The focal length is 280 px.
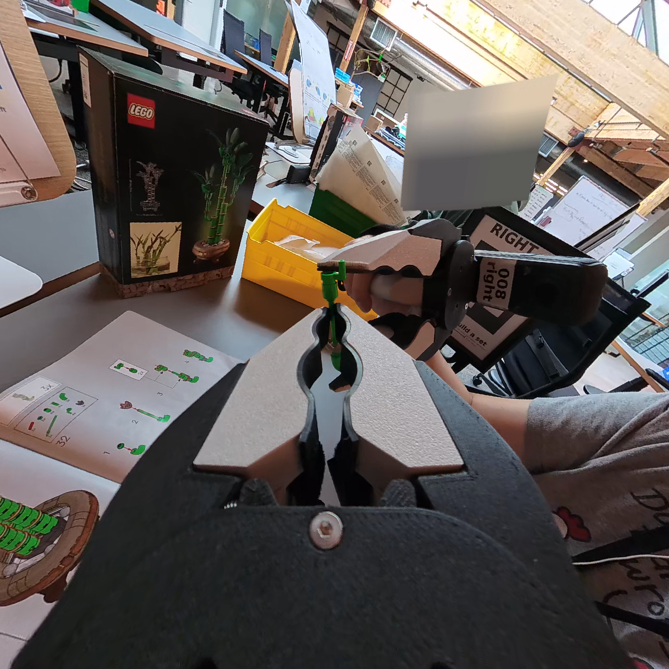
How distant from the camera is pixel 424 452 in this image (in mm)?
67

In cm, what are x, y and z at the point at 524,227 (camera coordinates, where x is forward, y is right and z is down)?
(54.1, 36.6, -20.6)

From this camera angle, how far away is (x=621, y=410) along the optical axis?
33.2cm

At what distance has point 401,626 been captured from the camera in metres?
0.040

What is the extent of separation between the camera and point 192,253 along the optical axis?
0.436 metres

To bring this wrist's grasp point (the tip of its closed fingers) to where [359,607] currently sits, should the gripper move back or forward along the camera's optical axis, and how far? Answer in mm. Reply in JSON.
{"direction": "back", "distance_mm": 111}

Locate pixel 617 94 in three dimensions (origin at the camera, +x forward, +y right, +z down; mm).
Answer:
(4247, 4284, -3635)

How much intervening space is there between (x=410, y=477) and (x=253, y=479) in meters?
0.035

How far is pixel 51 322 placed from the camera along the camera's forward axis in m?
0.337

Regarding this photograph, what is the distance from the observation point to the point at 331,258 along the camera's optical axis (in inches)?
5.54

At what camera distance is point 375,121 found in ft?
12.436

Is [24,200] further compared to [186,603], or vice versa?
[24,200]

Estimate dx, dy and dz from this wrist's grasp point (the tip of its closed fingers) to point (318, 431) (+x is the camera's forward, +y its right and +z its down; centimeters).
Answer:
(24.7, -2.1, 15.2)

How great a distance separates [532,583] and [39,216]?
26.18 inches

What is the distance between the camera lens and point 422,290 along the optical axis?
22.4cm

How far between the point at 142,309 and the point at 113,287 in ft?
0.162

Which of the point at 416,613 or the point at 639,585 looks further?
the point at 639,585

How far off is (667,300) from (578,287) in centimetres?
683.1

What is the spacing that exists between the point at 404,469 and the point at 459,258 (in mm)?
189

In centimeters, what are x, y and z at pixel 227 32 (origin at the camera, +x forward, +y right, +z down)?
(327.1, -125.3, -351.8)

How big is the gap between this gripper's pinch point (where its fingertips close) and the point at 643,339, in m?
6.317

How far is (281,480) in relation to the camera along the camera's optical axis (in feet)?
0.235

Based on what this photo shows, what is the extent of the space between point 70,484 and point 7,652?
0.330 ft

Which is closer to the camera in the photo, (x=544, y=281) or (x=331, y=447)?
(x=544, y=281)

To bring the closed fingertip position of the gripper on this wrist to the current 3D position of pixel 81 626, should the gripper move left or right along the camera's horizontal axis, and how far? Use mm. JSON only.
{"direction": "left", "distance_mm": 36}

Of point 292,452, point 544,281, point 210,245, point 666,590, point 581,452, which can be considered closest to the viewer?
point 292,452

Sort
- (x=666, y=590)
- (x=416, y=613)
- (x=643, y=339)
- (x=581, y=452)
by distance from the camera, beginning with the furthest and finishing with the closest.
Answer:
1. (x=643, y=339)
2. (x=581, y=452)
3. (x=666, y=590)
4. (x=416, y=613)
